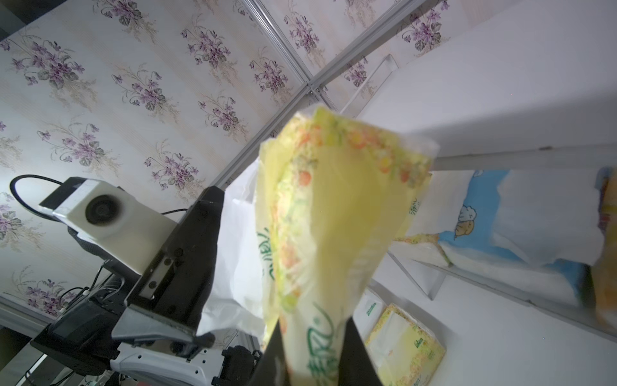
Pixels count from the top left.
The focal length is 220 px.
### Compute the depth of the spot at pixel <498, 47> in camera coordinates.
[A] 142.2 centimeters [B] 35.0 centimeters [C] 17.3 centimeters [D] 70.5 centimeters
C

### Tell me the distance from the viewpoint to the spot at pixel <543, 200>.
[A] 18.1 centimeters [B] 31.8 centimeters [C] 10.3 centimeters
A

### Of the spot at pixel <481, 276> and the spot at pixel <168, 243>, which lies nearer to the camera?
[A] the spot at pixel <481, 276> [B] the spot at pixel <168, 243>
B

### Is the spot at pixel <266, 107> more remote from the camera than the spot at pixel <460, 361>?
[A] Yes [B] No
A

